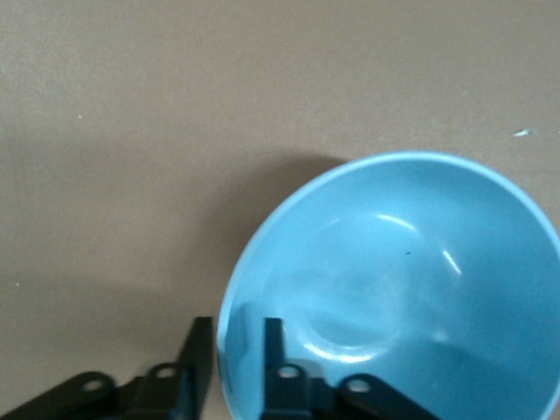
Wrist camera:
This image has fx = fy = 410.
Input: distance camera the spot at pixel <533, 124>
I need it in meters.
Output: It's 0.195 metres away.
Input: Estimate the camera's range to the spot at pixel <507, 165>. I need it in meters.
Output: 0.196 metres.
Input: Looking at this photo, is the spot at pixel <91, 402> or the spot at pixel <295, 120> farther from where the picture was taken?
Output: the spot at pixel <295, 120>
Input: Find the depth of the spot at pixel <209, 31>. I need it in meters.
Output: Maybe 0.169 metres.
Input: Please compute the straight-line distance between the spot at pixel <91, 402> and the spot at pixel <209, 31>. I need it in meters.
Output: roughly 0.142 metres
